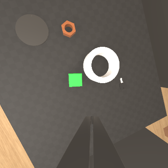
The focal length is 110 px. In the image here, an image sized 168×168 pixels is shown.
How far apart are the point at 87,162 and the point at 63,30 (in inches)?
13.67

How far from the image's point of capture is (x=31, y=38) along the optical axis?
335 millimetres

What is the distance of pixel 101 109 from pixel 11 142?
3.989 feet

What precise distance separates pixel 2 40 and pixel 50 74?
0.518 feet

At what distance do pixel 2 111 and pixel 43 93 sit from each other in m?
1.03

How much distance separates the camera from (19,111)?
1.173 feet

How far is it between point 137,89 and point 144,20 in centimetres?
26.1

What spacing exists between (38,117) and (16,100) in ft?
0.27

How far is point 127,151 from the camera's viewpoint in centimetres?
58.4

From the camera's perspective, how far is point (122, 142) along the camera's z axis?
656mm

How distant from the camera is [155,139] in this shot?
0.58 metres

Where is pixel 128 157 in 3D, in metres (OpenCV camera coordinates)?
(0.238, 0.390, 0.550)

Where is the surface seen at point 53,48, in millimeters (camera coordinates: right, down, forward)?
(-93, -113, 351)

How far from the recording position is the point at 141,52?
0.40 metres

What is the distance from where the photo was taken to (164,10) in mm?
559

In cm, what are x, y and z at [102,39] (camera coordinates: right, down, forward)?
(6.8, -15.7, 37.0)

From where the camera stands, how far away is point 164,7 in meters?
0.55

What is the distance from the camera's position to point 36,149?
37.9 cm
